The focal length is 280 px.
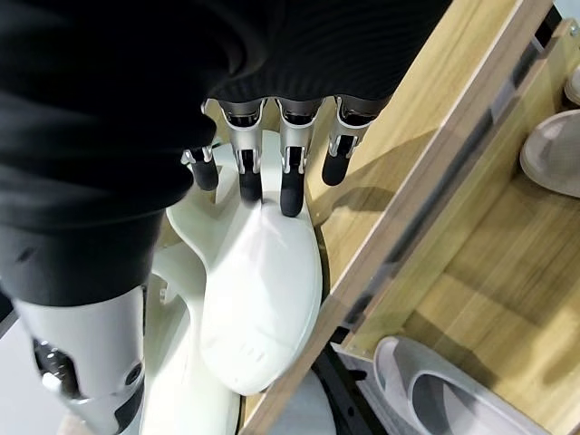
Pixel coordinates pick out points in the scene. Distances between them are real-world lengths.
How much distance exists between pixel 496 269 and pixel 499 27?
41.5cm

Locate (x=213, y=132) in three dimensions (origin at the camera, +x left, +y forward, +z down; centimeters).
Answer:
(1.4, 6.5, -2.3)

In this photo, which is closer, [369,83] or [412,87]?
[369,83]

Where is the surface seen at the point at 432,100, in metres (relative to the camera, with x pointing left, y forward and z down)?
(-0.075, 0.139, -0.064)

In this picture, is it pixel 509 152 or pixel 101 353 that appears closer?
pixel 101 353

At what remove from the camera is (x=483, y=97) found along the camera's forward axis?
125 mm

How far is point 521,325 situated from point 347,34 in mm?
466

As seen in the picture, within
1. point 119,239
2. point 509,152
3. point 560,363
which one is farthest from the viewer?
point 509,152

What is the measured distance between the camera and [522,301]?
383 millimetres

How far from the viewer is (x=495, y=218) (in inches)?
18.05

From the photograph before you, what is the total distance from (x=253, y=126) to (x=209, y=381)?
157 millimetres

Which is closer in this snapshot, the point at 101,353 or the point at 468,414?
the point at 101,353

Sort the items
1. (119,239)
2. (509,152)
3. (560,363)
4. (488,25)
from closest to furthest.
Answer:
(119,239), (488,25), (560,363), (509,152)

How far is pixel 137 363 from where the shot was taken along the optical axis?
3.35 inches

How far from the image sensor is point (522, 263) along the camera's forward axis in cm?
40.2

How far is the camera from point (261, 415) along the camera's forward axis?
6.82 inches

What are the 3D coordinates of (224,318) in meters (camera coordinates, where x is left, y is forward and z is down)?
(0.030, 0.164, 0.050)

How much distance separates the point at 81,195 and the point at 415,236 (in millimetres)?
482

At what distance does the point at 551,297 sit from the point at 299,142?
424 millimetres

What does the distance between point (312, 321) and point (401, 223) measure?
0.214ft

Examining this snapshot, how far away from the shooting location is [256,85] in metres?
0.076

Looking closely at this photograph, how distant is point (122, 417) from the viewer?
0.091m

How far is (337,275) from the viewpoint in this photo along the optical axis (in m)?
0.151
